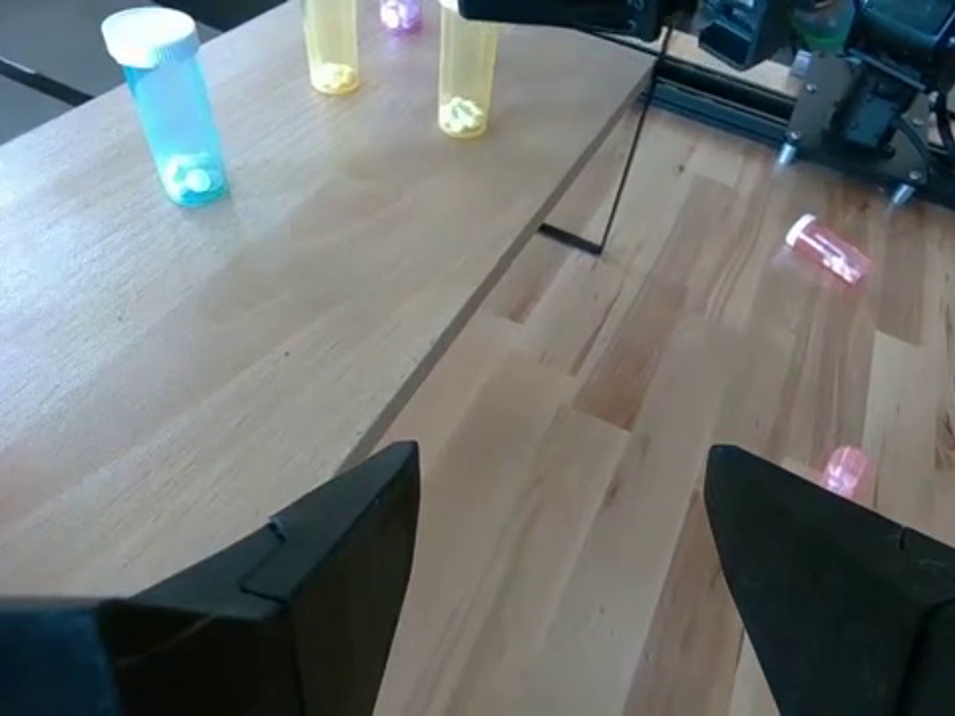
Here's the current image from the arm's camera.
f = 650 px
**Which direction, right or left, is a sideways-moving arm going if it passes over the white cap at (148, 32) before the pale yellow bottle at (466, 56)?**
Right.

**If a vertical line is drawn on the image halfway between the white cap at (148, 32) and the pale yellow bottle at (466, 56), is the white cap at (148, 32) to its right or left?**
Left.

